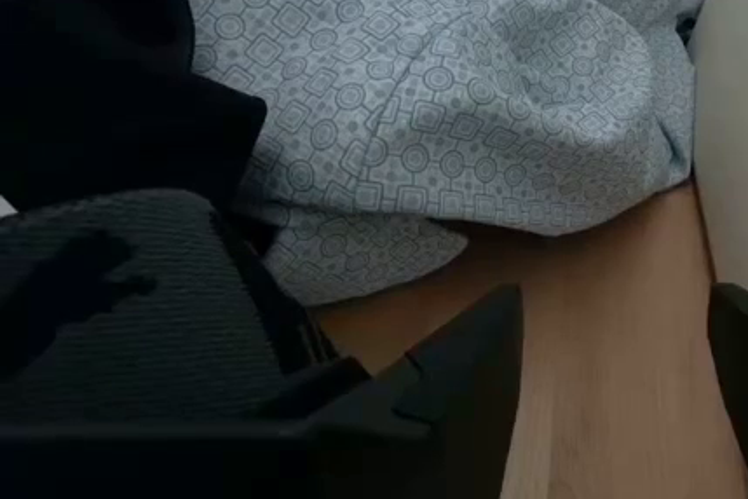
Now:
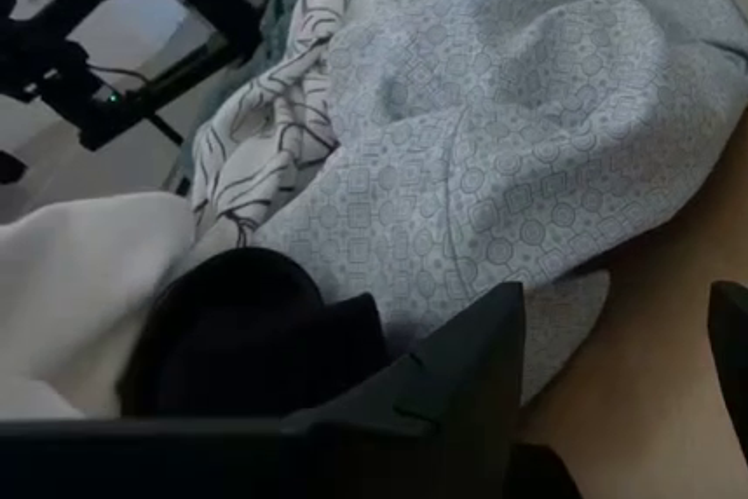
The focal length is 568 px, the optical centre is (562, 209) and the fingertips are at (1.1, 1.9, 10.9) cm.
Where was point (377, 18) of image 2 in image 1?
out of view
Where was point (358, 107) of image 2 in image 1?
out of view
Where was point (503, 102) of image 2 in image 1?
[498, 34]
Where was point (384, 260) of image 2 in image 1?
[288, 81]
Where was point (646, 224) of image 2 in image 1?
[538, 226]
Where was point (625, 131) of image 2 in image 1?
[586, 142]
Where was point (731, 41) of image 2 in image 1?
[674, 133]
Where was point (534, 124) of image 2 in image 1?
[511, 75]
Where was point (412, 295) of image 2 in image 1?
[299, 135]
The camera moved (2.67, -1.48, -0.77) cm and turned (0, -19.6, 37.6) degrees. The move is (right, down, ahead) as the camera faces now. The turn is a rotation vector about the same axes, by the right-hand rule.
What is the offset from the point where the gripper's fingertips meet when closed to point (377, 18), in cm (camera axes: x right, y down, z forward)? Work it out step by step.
Match in image 1: out of view, so can't triangulate
Depth ≈ 20.8 cm
Right of the camera = (x - centre x) × depth / focal length = (377 - 562) × 20.8 / 568 = -6.8 cm
Down from the camera = (y - centre y) × depth / focal length = (18 - 209) × 20.8 / 568 = -7.0 cm
From the fingertips = (right, down, depth) - fingertips = (-6.8, -7.0, 20.8) - (1.1, 1.9, 10.9) = (-7.9, -8.9, 9.9) cm
Between the fingers? no
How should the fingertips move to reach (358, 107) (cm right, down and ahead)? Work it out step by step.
Match in image 1: out of view, so can't triangulate
Depth ≈ 19.3 cm
Right of the camera = (x - centre x) × depth / focal length = (358 - 562) × 19.3 / 568 = -6.9 cm
Down from the camera = (y - centre y) × depth / focal length = (107 - 209) × 19.3 / 568 = -3.5 cm
From the fingertips = (right, down, depth) - fingertips = (-6.9, -3.5, 19.3) - (1.1, 1.9, 10.9) = (-8.0, -5.4, 8.4) cm
Between the fingers? no
